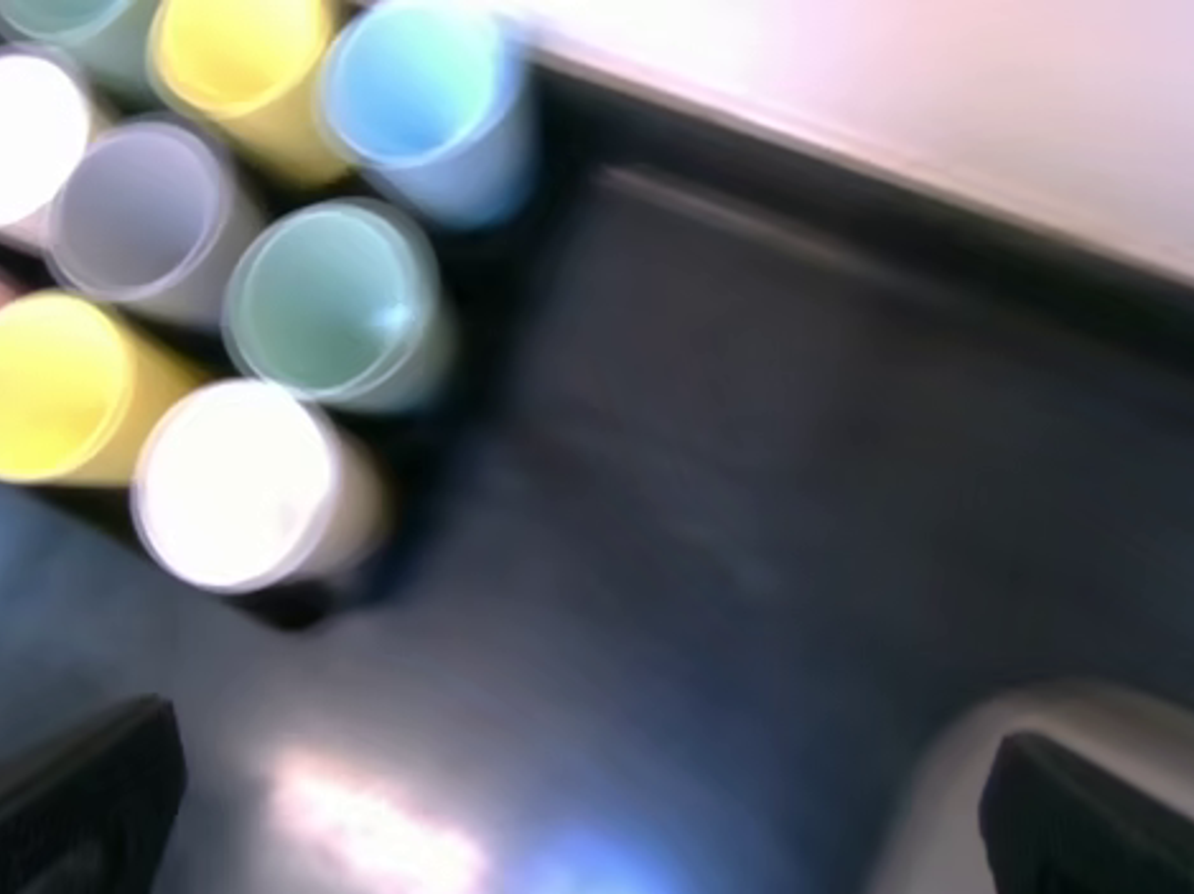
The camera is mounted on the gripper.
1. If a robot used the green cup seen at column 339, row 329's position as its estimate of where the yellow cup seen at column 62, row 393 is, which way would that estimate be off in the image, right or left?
right
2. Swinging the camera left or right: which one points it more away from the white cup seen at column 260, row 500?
right
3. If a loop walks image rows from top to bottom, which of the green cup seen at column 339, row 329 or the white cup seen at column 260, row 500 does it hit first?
the green cup
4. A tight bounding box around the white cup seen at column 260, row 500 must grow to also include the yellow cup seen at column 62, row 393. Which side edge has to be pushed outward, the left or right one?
left
